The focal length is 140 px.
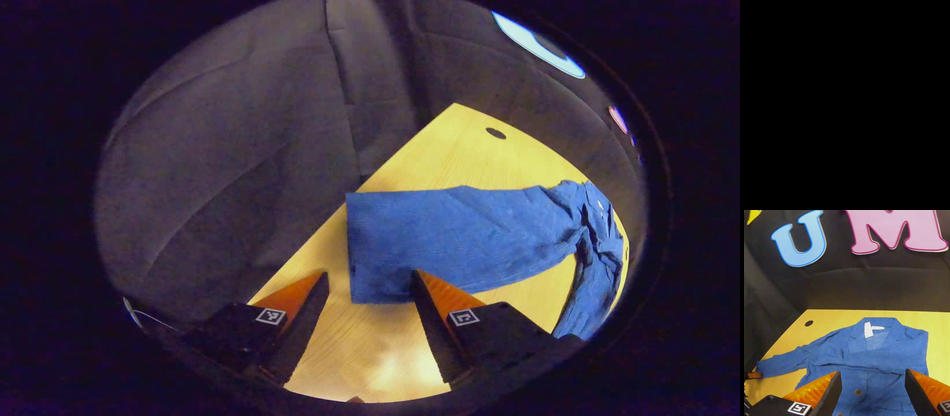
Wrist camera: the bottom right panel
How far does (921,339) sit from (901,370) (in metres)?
0.168

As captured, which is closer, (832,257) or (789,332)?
(832,257)

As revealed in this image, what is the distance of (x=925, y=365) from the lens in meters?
0.310

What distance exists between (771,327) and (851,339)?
666 millimetres

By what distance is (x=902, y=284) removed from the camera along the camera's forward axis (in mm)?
502

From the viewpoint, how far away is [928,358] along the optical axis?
0.343 m

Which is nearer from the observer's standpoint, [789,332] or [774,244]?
[774,244]

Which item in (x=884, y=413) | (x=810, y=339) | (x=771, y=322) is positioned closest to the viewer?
(x=884, y=413)

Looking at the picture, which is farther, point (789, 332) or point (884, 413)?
point (789, 332)

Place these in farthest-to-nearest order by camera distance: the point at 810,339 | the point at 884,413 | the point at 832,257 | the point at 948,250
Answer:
the point at 810,339 > the point at 832,257 > the point at 948,250 > the point at 884,413

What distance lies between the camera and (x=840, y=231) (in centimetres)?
43.8

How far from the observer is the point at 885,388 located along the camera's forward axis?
0.295m

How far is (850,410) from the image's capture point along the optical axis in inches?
10.01

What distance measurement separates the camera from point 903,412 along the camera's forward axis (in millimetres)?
211

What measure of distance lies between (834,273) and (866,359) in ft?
1.482

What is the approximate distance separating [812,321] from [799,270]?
1.124 feet

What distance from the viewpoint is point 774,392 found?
384 mm

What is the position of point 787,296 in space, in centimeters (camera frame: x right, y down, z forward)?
(-42.5, -13.7, 86.4)

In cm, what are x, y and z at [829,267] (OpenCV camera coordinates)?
(-9.1, -24.3, 58.4)

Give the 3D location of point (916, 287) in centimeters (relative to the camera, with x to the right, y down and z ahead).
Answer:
(28.2, -12.5, 48.4)

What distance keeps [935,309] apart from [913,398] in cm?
55.8

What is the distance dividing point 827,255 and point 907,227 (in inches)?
14.18

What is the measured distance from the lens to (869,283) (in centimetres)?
57.3
